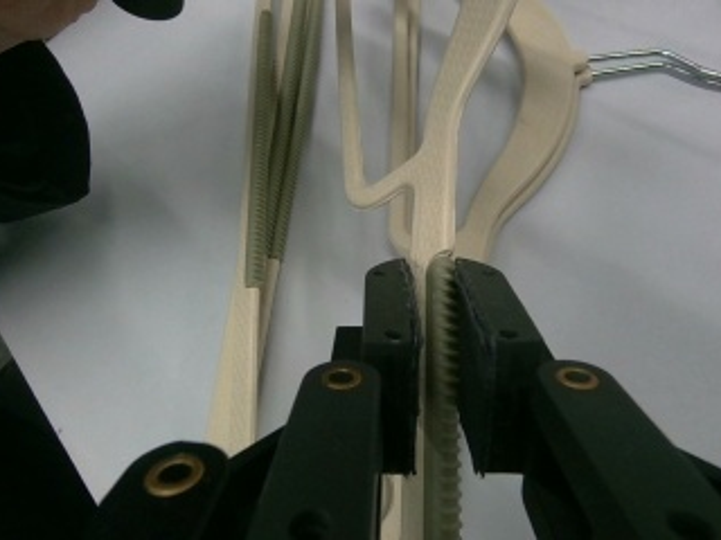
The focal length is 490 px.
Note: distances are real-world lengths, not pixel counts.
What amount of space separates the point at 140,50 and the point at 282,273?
18.1 cm

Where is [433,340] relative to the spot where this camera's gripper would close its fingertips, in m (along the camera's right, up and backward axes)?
(-0.001, -0.007, 0.018)

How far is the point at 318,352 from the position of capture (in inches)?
6.77

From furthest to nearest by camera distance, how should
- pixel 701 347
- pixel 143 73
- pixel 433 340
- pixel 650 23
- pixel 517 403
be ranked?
pixel 143 73 > pixel 650 23 > pixel 701 347 > pixel 433 340 > pixel 517 403

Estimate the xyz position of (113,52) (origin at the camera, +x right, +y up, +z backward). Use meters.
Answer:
(-0.142, 0.125, -0.289)

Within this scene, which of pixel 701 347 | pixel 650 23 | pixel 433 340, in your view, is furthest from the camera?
pixel 650 23

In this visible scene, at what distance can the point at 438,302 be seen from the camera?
0.323 feet

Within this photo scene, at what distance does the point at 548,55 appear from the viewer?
195 mm

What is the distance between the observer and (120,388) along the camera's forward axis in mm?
191

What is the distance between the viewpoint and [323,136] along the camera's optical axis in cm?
21.4

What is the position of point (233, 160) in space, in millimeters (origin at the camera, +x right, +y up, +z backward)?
(-57, 49, -224)

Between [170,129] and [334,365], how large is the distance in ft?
0.695

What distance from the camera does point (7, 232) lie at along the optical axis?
0.815ft

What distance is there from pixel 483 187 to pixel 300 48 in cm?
12.2

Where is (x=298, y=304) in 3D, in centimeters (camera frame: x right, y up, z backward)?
(-2.3, -1.3, -18.3)

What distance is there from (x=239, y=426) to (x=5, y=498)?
0.184 meters

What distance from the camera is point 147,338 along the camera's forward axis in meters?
0.197

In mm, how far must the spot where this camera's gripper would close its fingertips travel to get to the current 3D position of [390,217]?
77

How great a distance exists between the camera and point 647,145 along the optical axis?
0.168m

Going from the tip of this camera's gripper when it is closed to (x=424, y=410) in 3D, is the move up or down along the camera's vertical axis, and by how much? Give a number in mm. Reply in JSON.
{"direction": "down", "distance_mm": 20}

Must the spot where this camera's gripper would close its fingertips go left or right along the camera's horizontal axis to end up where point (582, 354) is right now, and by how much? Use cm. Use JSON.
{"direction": "right", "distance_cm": 5.2}

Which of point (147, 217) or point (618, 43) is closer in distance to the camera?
point (618, 43)

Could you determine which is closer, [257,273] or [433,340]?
[433,340]

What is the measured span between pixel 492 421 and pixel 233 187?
172 mm

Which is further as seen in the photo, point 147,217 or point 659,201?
point 147,217

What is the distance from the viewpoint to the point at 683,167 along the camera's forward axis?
0.525ft

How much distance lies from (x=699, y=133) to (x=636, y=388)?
0.310 ft
